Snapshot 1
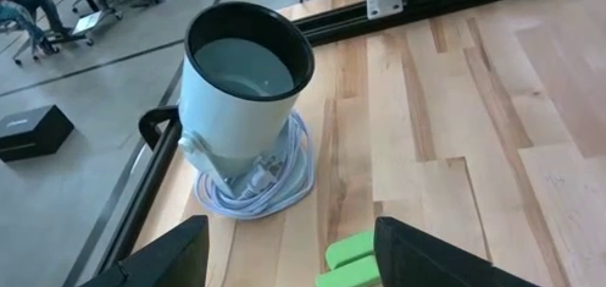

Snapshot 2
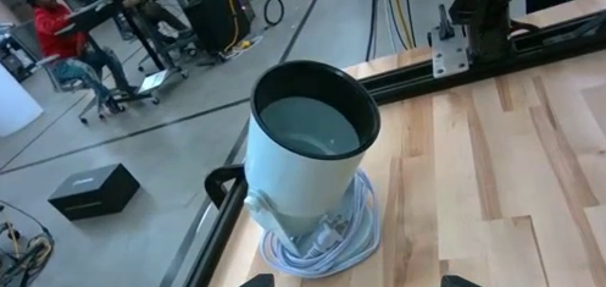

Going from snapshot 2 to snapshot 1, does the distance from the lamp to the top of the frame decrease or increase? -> decrease
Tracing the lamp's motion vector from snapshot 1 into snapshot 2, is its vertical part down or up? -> down
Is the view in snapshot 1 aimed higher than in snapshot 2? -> no
